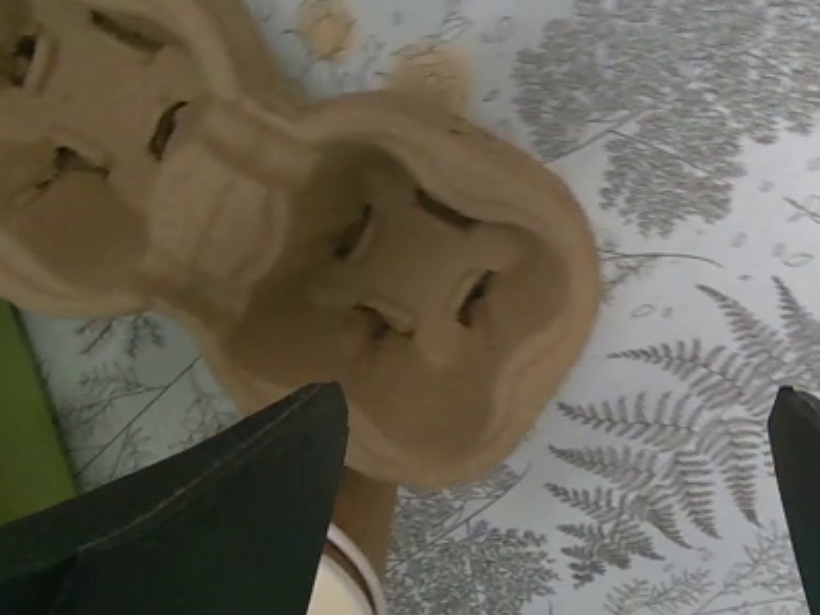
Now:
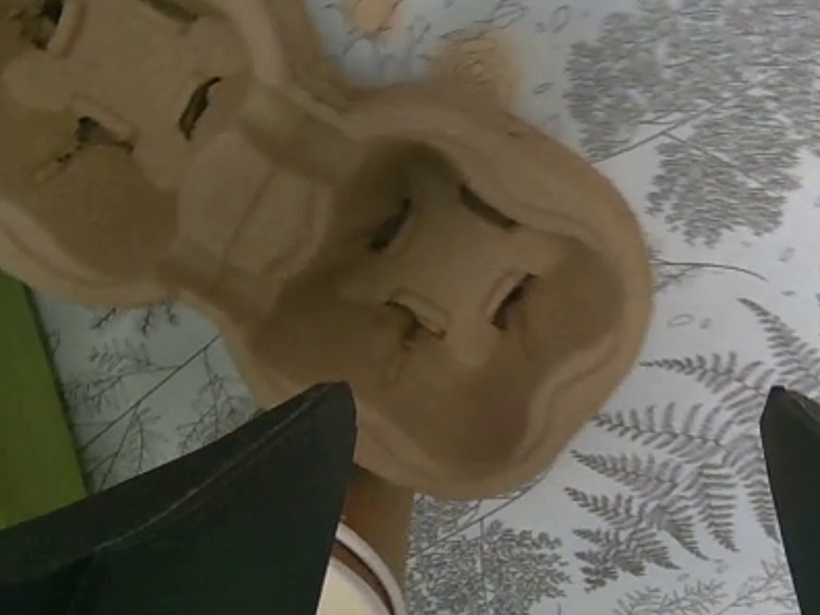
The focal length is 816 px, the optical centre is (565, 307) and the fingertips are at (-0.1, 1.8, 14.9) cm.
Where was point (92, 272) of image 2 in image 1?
[71, 287]
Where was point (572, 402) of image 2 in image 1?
[530, 387]
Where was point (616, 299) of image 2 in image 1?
[564, 283]
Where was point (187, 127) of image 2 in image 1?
[157, 150]
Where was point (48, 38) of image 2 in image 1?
[24, 75]
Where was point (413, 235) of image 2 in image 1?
[375, 240]
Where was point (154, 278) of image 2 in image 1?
[128, 289]
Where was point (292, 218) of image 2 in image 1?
[254, 223]
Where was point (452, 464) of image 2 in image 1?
[422, 455]
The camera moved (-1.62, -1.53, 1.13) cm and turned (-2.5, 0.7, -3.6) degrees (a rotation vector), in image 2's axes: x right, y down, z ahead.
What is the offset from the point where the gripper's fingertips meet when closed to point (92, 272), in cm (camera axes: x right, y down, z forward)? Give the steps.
Match in image 1: (71, 287)
Lens distortion: small
Corrected for the turn = (71, 287) rotated by (2.5, -0.7, 3.6) degrees = (59, 219)
Shift in y = 219 - 272 = -53 px
Pixels from centre = 219 - 307 = -88 px
Depth = (focal length × move down - pixels from centre × move ahead) / shift = (816 × (-1.53) - (-88) × 1.13) / (-53) = (-1248.48 - (-99.44)) / (-53) = -1149.04 / (-53) = 21.7 cm
Right of the camera ≈ -12.8 cm
Down from the camera ≈ -1.0 cm
Offset = (right, down, depth) - fingertips = (-12.8, -1.0, 21.7) - (-0.1, 1.8, 14.9) = (-12.7, -2.8, 6.8) cm
Is that point where the fingertips would close? no
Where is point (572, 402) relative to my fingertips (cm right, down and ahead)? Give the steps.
Match in image 1: (530, 387)
Lens distortion: small
Corrected for the turn = (530, 387) rotated by (2.5, -0.7, 3.6) degrees = (516, 349)
Shift in x = 516 - 572 = -56 px
Pixels from centre = 516 - 565 = -49 px
Depth = (focal length × move right - pixels from centre × move ahead) / shift = (816 × (-1.62) - (-49) × 1.13) / (-56) = (-1321.92 - (-55.37)) / (-56) = -1266.55 / (-56) = 22.6 cm
Right of the camera = (x - centre x) × depth / focal length = (572 - 565) × 22.6 / 816 = 0.2 cm
Down from the camera = (y - centre y) × depth / focal length = (402 - 307) × 22.6 / 816 = 2.6 cm
Offset = (right, down, depth) - fingertips = (0.2, 2.6, 22.6) - (-0.1, 1.8, 14.9) = (0.3, 0.8, 7.7) cm
Is that point where the fingertips would close? no
